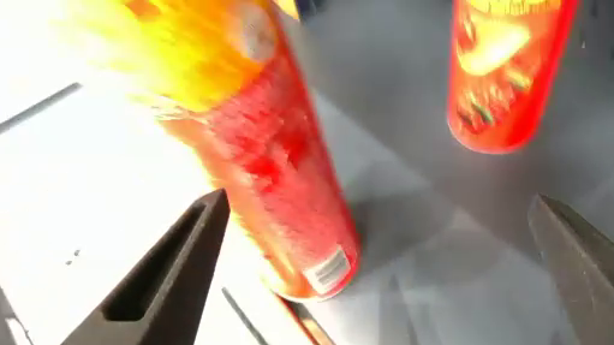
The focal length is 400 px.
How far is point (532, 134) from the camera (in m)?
0.316
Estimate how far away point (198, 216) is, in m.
0.109
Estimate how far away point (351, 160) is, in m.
0.338
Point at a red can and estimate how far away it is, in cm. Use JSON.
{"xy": [508, 31], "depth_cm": 22.8}
